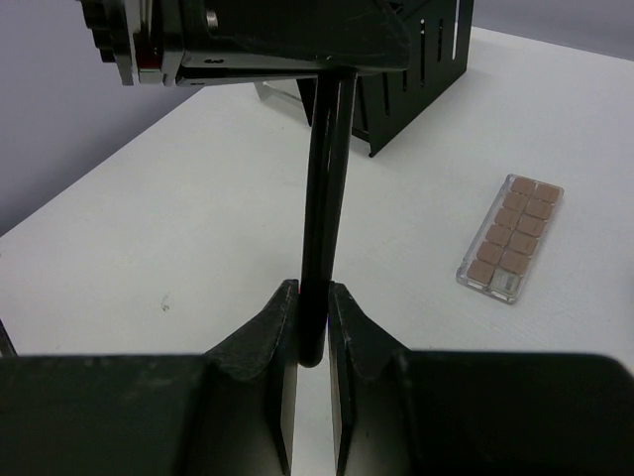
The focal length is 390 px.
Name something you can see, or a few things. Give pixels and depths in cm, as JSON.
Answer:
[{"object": "black bin", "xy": [421, 64], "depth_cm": 42.2}]

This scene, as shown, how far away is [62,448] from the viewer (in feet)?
0.097

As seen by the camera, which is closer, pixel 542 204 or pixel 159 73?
pixel 159 73

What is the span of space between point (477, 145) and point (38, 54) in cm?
54.1

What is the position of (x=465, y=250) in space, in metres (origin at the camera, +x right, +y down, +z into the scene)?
(0.138, 0.013, 0.355)

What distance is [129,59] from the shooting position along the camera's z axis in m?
0.096

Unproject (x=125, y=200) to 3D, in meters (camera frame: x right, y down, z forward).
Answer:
(-0.242, -0.046, 0.499)

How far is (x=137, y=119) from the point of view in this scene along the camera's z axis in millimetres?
605

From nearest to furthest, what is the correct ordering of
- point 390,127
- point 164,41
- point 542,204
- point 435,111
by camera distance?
point 164,41
point 542,204
point 390,127
point 435,111

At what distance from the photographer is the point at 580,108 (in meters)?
0.423

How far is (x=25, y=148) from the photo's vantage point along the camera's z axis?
0.519m

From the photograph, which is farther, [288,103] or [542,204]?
[288,103]

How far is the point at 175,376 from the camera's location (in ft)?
0.110

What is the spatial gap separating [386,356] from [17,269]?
21.43 inches

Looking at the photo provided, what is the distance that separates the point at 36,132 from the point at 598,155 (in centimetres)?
67.5

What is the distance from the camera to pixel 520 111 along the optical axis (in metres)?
0.440

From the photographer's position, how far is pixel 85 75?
1.731ft

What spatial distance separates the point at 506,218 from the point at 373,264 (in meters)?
0.127
